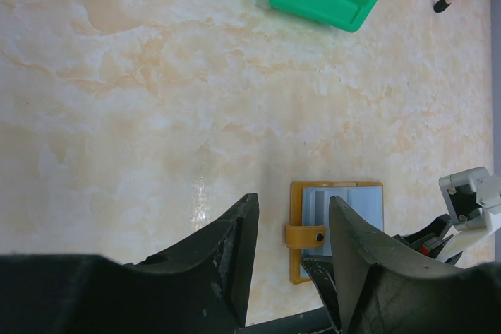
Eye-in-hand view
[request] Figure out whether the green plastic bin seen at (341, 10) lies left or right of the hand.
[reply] right
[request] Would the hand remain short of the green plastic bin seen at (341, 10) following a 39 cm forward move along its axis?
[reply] no
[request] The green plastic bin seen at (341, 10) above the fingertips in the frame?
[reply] yes
